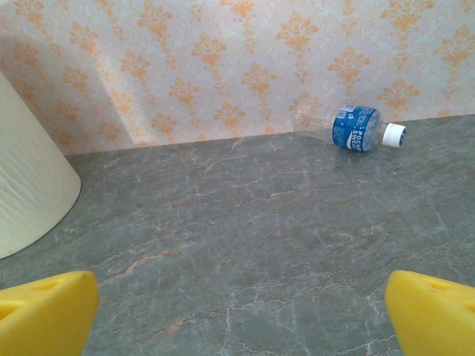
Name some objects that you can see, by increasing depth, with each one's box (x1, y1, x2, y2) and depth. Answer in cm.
- clear plastic bottle: [293, 103, 407, 152], 39.6 cm
- white cylindrical bin: [0, 73, 81, 258], 47.2 cm

